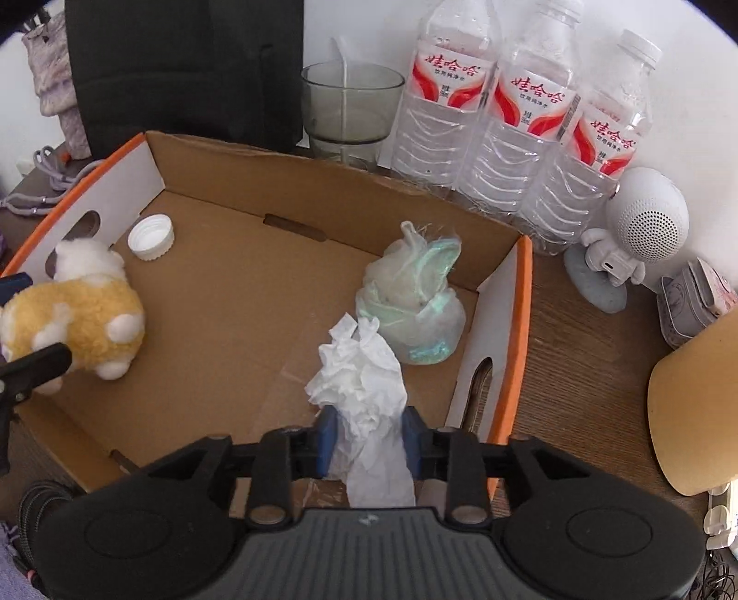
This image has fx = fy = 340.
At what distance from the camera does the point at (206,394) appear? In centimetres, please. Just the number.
19.4
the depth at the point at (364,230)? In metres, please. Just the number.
0.242
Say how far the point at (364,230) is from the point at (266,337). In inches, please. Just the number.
4.1
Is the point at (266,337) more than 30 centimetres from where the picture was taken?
nope
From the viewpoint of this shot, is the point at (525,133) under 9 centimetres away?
nope
